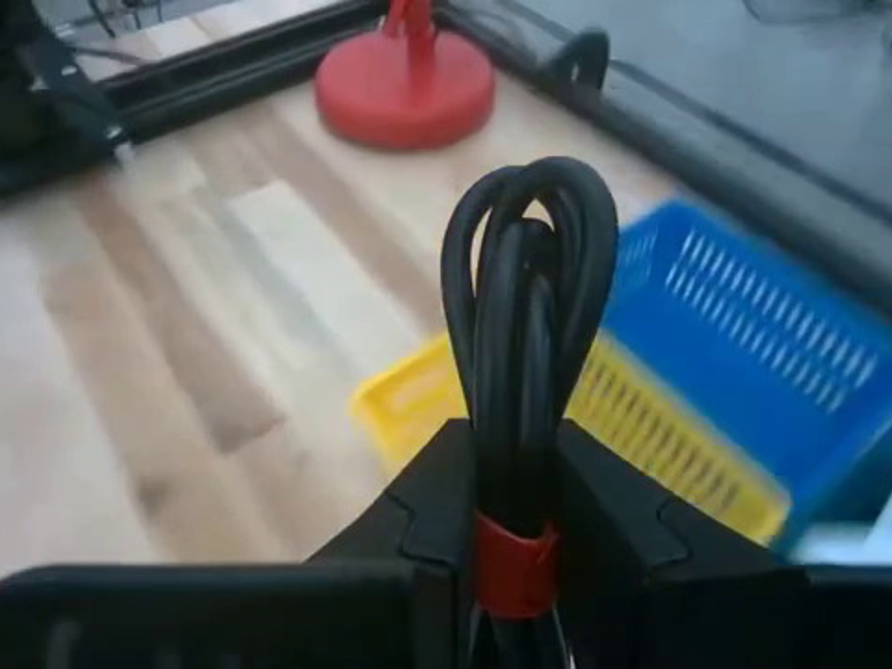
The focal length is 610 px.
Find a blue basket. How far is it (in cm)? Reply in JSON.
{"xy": [796, 372], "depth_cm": 33.0}
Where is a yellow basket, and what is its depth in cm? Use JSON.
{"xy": [627, 409], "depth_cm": 28.3}
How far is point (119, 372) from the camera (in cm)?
34.2
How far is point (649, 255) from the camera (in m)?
0.36
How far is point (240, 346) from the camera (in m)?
0.35
